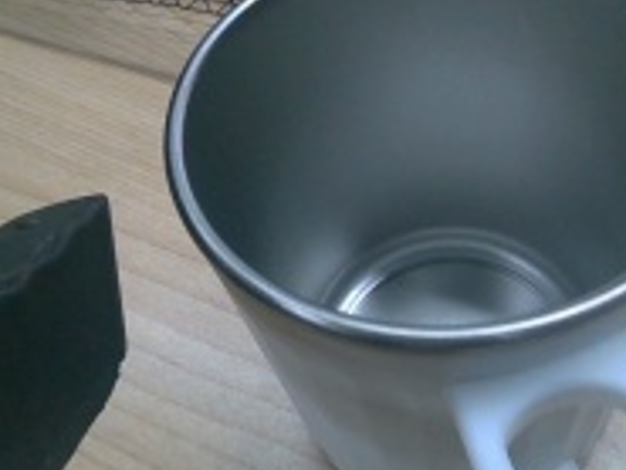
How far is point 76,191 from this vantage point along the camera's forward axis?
252 millimetres

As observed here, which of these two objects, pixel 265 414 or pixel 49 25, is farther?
pixel 49 25

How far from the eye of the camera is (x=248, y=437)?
0.195m

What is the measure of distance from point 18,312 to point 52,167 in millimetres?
201

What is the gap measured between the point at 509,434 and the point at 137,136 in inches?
7.76

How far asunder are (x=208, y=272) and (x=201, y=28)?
113 millimetres

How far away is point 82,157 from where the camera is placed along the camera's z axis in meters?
0.260

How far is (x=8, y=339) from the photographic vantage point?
0.070 m

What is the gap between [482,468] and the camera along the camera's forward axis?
92mm

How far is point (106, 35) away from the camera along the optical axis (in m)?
0.295

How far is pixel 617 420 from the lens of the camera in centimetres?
17.8

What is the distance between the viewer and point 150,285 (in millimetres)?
226

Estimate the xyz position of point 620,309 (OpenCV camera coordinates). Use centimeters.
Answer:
(3.6, 0.9, 8.3)

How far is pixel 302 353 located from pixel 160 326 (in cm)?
12.0

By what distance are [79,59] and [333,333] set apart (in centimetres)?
23.1

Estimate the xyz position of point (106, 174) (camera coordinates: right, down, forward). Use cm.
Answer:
(-6.8, -2.1, 25.4)

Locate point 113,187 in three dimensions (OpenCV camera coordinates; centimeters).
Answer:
(-6.5, -1.6, 25.0)

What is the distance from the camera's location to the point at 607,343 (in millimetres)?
91
